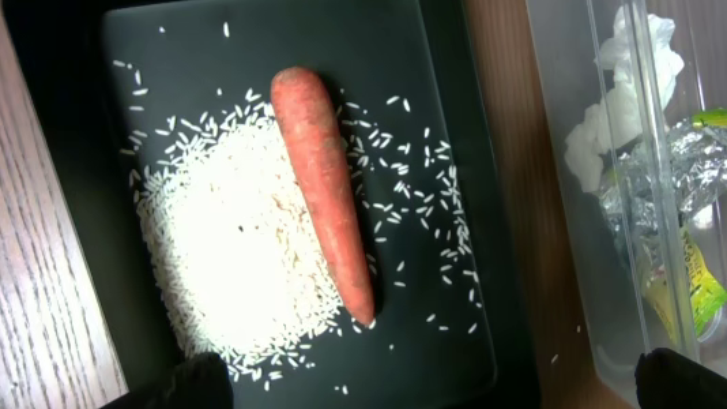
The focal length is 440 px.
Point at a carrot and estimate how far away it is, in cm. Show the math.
Pixel: (298, 94)
Opposite edges: (290, 68), (370, 321)
Size in pixels = sqrt((370 - 290)^2 + (321 - 68)^2) = 265 px
Physical size ≈ 13.7 cm
Depth = focal length * physical size / size in pixels = 440 * 13.7 / 265 = 22.7 cm
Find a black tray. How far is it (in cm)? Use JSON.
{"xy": [437, 404], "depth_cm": 26.6}
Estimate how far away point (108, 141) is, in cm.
21.5
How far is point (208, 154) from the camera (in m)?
0.227
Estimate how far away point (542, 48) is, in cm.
25.9
